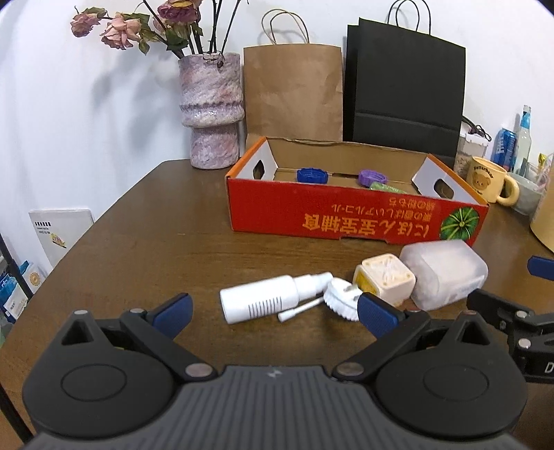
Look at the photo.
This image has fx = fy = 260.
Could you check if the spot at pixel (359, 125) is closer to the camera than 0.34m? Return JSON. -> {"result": false}
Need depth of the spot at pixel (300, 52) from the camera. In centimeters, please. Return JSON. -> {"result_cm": 43.3}
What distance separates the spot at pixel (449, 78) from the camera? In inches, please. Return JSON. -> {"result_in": 14.8}
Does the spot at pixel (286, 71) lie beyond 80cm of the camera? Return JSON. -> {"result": false}
